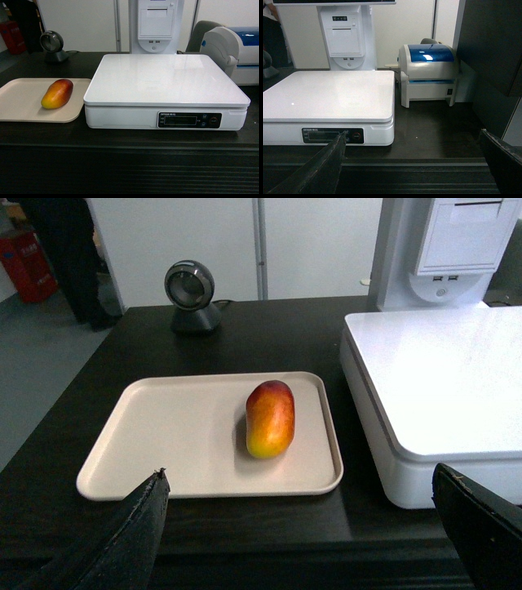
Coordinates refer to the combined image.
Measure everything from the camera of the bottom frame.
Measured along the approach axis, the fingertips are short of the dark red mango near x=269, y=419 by 24cm.
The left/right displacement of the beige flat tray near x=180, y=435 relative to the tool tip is 12cm to the left.
